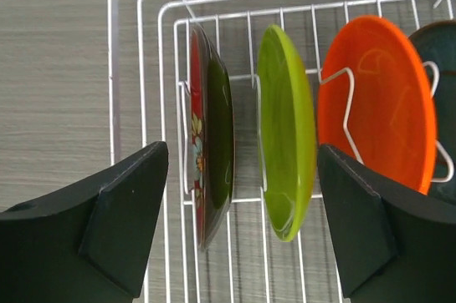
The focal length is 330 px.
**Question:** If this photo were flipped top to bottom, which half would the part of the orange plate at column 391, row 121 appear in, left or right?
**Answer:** right

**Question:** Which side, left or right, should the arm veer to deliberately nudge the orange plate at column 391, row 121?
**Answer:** right

